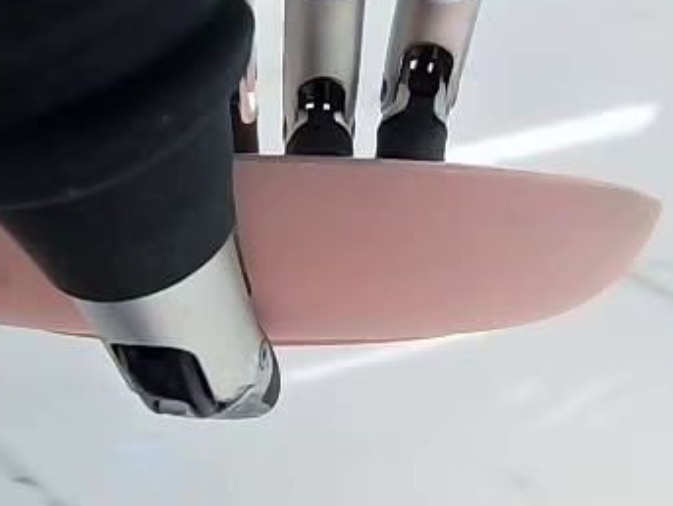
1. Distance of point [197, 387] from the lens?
89 mm
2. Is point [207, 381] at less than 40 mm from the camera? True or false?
false
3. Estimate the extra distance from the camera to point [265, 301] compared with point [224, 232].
21 mm
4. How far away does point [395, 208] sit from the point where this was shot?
96 mm
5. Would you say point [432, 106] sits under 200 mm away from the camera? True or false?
true
